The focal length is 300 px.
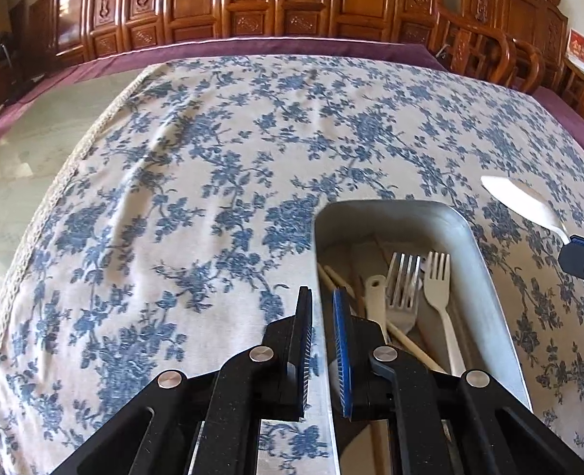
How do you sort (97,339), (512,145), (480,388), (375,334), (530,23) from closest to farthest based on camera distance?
1. (480,388)
2. (375,334)
3. (97,339)
4. (512,145)
5. (530,23)

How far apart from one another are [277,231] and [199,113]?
25.0 centimetres

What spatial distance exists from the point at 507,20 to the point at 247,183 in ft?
4.945

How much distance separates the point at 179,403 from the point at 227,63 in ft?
1.995

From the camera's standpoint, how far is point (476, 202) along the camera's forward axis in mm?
292

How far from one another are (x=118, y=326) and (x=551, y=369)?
1.226ft

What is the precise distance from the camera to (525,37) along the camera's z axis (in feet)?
2.839

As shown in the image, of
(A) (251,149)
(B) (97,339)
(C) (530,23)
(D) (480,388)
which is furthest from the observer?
(C) (530,23)

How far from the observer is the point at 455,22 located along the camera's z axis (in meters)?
0.762

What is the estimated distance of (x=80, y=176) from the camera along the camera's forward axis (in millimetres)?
314

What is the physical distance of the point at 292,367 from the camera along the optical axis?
0.263 feet

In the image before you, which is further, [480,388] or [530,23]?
[530,23]

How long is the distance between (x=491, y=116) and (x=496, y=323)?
46.1 centimetres

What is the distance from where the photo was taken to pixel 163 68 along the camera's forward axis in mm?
512

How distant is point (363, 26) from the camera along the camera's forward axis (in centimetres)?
97.9

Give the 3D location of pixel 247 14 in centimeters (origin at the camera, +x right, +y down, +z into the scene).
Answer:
(-21.0, -89.9, 95.9)

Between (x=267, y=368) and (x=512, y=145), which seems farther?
(x=512, y=145)

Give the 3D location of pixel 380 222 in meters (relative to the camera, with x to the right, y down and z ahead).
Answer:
(0.069, -0.012, 0.229)

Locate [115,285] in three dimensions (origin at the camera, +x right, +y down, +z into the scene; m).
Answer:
(-0.156, 0.043, 0.228)

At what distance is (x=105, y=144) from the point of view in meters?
0.357

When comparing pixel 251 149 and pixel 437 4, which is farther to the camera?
pixel 437 4

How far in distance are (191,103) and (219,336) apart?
354mm

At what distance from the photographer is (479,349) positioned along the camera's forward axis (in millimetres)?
181
